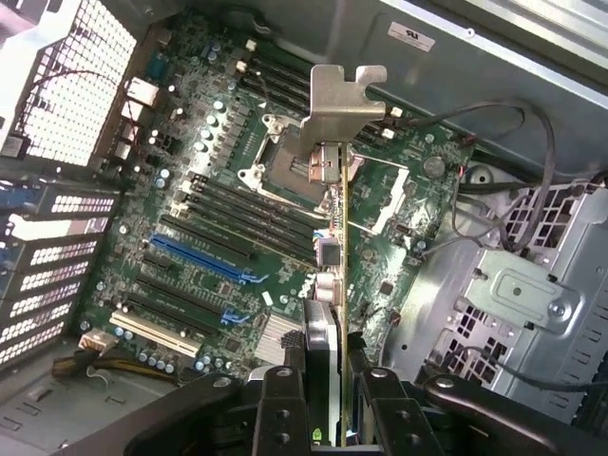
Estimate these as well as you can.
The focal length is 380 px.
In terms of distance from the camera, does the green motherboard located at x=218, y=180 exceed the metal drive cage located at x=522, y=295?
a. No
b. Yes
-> b
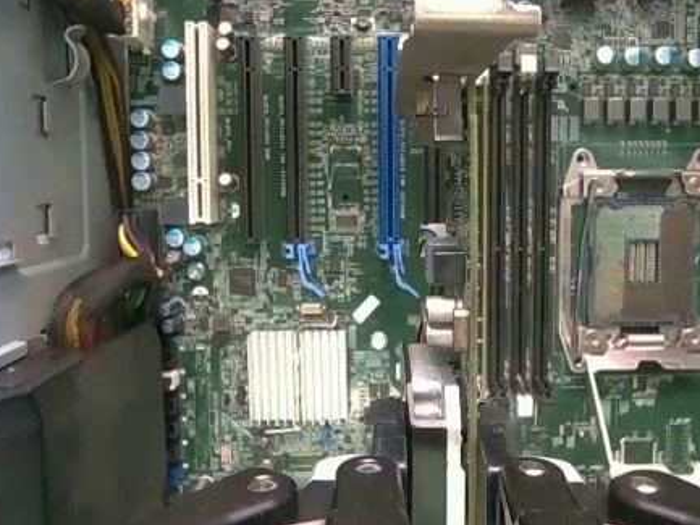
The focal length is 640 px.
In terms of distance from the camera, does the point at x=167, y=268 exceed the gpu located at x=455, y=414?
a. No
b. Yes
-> b
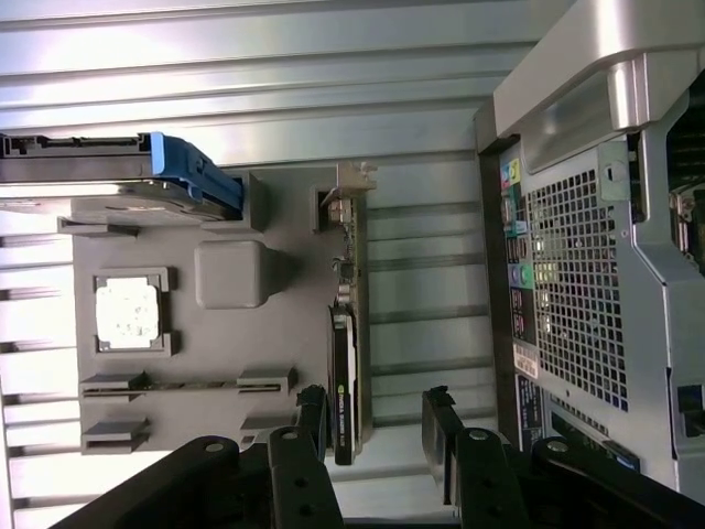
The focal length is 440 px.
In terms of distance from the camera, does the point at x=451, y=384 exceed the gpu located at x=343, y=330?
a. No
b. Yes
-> b
